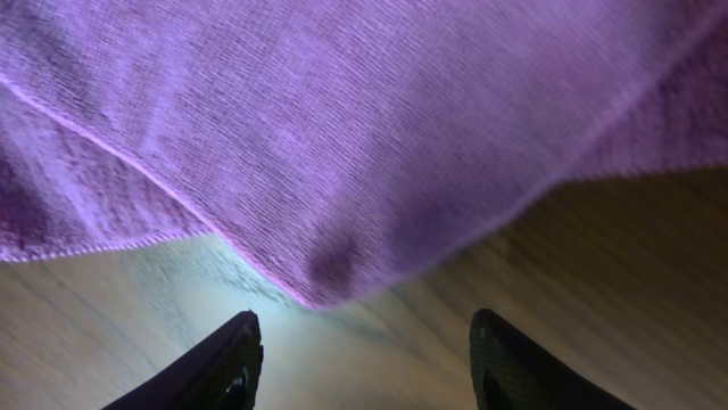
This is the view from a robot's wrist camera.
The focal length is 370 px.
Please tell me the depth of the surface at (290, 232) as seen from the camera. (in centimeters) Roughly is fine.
Roughly 12 cm.

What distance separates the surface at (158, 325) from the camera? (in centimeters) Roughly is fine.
15 cm or so.

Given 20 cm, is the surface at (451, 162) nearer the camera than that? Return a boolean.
True

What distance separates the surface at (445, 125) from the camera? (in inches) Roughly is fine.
It's roughly 4 in from the lens.

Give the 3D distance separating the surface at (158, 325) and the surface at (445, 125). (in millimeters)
Close to 137 mm.

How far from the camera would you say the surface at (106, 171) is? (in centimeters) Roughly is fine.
Estimated at 13 cm.

